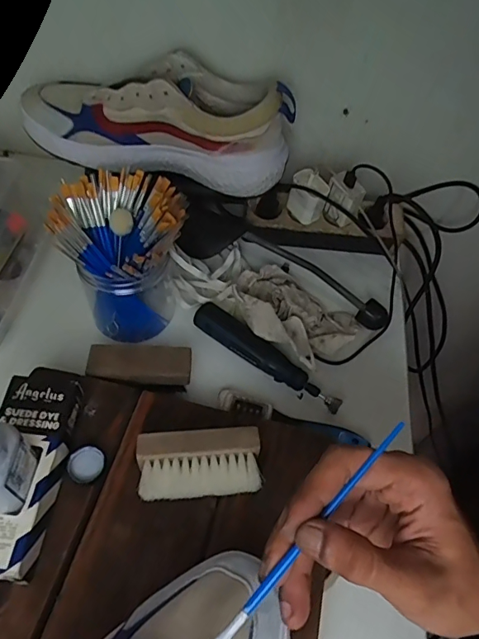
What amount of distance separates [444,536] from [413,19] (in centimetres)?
36.7

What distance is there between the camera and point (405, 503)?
9.40 inches

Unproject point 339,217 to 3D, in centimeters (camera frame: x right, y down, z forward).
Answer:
(11.9, -12.1, 54.9)

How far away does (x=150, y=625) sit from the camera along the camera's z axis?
0.849 ft

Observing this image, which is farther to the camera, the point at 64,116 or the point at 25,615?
the point at 64,116

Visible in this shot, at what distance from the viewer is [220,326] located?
0.484m

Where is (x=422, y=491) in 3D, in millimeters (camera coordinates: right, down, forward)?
(93, 88, 236)

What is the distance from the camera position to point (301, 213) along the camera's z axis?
55.7 centimetres

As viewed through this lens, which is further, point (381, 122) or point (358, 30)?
point (381, 122)

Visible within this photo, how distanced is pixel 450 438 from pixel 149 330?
0.815m

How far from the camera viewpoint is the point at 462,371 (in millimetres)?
970

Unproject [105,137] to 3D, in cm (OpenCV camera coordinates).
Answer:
(-14.4, -19.5, 49.8)

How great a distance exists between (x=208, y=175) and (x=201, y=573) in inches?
15.34

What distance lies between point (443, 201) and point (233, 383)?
0.388m

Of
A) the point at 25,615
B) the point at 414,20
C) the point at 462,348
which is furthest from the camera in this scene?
the point at 462,348

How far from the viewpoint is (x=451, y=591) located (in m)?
0.224

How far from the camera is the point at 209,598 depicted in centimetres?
27.2

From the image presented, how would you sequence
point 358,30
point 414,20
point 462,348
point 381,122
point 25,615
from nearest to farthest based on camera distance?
point 25,615, point 414,20, point 358,30, point 381,122, point 462,348

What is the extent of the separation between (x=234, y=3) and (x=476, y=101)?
0.283 meters

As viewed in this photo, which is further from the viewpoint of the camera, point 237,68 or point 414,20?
point 237,68

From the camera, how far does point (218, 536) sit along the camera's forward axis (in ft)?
1.149

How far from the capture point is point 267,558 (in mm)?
243

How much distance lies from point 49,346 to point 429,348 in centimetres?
53.4
